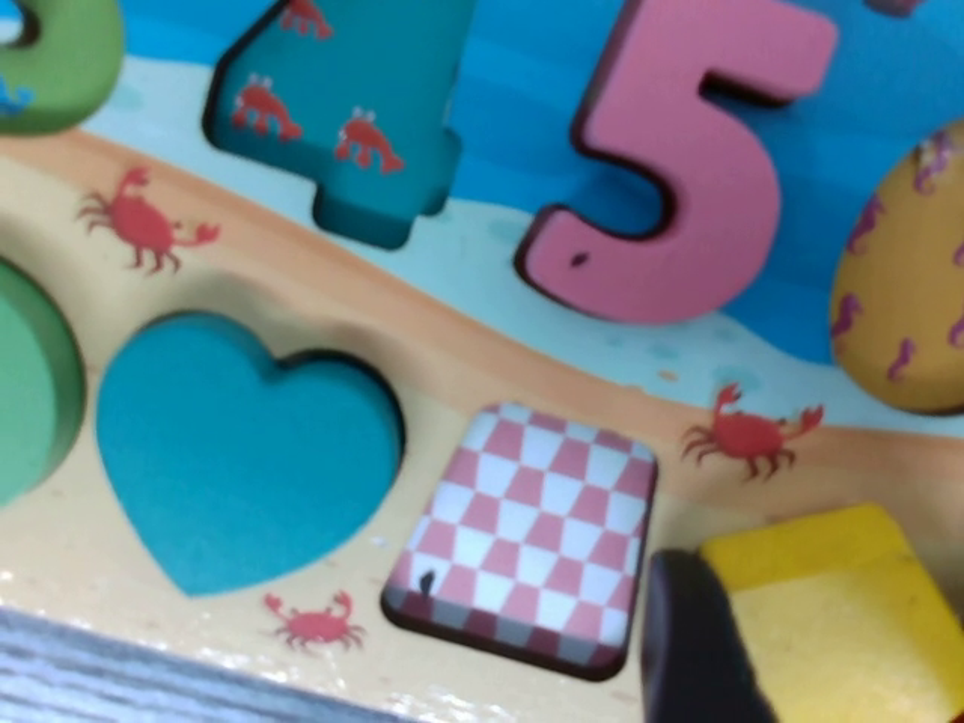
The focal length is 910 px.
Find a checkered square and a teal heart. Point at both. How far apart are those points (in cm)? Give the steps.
Checkered square: at (527, 533), depth: about 12.0 cm
Teal heart: at (243, 454), depth: about 10.6 cm
Gap in the image plane: about 3.6 cm
Depth gap = 12.0 - 10.6 = 1.4 cm
Distance = sqrt(gap in the image plane^2 + depth gap^2) = sqrt(3.6^2 + 1.4^2) = 3.9 cm
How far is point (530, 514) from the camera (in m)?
0.119
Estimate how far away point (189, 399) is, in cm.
10.5
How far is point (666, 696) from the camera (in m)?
0.079
